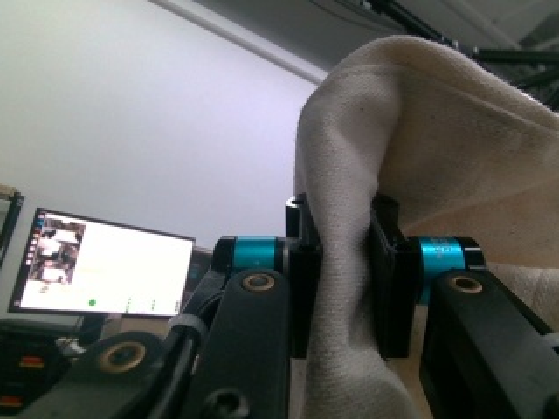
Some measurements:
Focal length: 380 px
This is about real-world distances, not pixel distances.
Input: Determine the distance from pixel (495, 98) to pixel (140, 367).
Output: Pixel (495, 98) and pixel (140, 367) sit about 12.9 cm from each other.
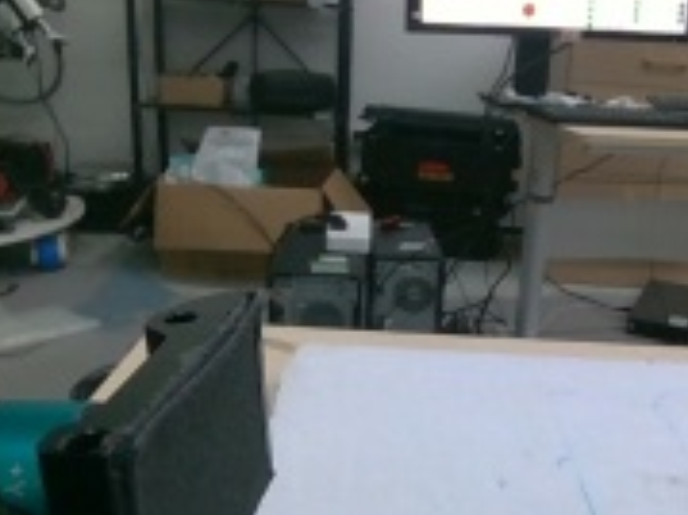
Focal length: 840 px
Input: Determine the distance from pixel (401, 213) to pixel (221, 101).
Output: Pixel (401, 213) and pixel (221, 101) sit about 72.5 cm from each other.
